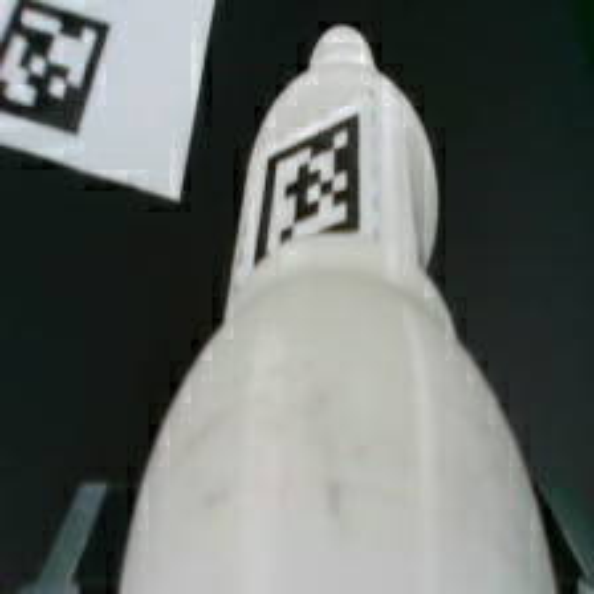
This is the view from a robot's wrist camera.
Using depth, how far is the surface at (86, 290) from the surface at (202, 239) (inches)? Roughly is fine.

My estimate is 2 in.

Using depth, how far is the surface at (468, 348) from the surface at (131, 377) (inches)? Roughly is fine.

My estimate is 6 in.

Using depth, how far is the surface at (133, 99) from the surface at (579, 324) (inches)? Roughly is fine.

My estimate is 9 in.

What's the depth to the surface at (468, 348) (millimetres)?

About 198 mm from the camera.

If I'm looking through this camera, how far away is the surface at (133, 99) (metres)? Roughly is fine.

It's 0.22 m away.

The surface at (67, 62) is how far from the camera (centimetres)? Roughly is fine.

About 22 cm from the camera.

